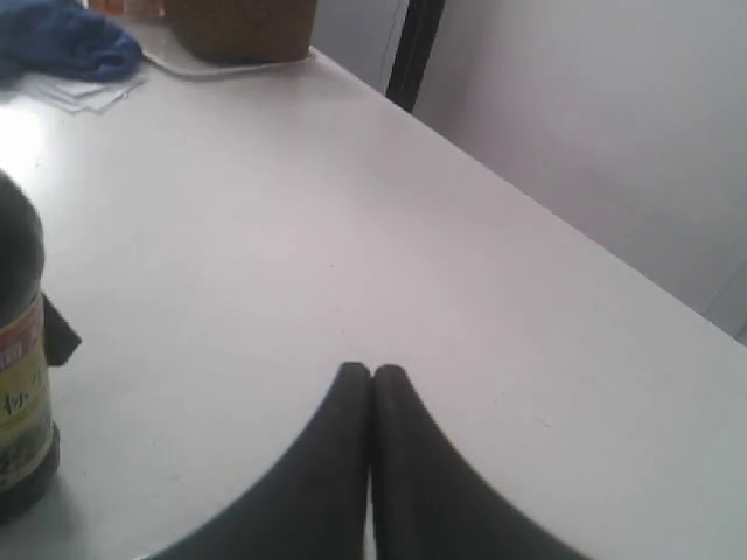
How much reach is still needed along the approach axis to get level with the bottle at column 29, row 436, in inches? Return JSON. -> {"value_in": 4.0}
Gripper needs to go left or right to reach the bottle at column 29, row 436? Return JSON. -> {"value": "left"}
